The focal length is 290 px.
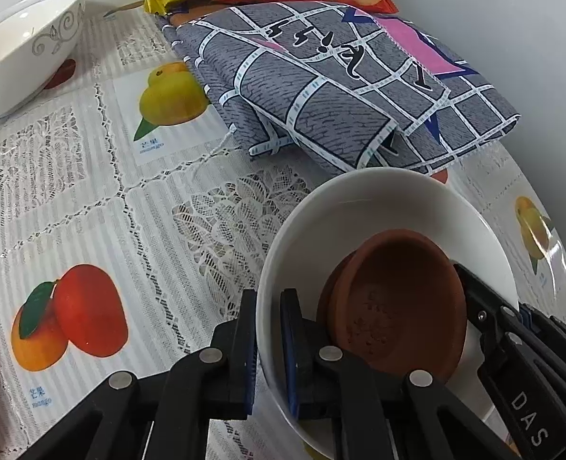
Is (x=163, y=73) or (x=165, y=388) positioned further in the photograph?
(x=163, y=73)

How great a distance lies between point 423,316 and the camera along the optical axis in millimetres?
121

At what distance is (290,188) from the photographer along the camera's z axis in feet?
0.564

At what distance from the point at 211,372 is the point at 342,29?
248mm

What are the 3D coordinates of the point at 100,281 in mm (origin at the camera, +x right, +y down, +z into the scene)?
(-97, 28, 133)

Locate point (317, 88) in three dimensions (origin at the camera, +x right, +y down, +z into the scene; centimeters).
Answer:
(1.7, -6.8, 12.9)

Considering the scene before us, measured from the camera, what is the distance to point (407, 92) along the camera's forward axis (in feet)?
0.644

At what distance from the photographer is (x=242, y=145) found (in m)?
0.169

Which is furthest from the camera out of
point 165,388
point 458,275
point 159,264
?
point 159,264

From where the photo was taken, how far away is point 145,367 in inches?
4.79

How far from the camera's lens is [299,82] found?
132 mm

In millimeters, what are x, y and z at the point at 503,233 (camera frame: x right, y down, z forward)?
(188, 4, 197)

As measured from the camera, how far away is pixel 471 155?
22.3 cm

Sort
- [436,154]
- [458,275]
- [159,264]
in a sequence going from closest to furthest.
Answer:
[458,275] < [159,264] < [436,154]

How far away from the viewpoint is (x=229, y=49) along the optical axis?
0.148 meters

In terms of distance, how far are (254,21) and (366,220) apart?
174mm

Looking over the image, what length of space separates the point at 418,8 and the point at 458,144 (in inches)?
13.41

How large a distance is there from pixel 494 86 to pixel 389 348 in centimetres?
42.4

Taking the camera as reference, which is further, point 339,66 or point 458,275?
point 339,66

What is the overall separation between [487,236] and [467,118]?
0.473 feet

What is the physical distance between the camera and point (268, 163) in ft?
0.579

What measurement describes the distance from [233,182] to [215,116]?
57 millimetres

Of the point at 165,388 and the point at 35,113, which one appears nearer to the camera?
the point at 165,388
